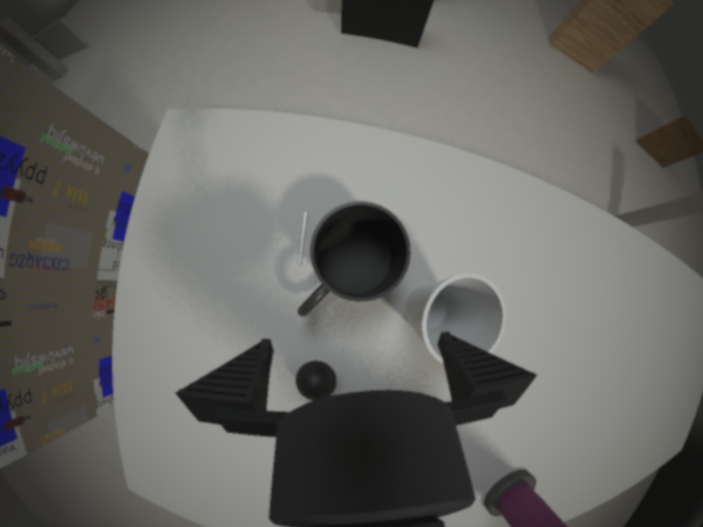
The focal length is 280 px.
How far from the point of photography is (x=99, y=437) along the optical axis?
0.983 m

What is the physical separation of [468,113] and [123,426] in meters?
1.667

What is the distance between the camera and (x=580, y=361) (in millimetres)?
303

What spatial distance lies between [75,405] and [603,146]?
278.6 centimetres

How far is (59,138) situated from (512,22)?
8.452ft

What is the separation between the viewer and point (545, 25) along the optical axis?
1.313m

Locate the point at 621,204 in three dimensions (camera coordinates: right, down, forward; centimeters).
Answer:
(186.3, -39.4, 123.6)

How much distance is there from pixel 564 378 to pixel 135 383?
0.604 meters

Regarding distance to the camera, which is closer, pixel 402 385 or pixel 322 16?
pixel 402 385

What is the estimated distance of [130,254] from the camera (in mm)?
280

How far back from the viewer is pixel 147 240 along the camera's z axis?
28.2 centimetres

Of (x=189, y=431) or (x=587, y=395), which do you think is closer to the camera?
(x=189, y=431)

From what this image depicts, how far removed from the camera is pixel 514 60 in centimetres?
124.6

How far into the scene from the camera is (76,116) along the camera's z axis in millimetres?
260

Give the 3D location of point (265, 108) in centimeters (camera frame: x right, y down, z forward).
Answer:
(-40.8, -74.4, 114.2)

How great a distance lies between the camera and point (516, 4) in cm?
131.1

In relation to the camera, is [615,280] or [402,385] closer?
[402,385]
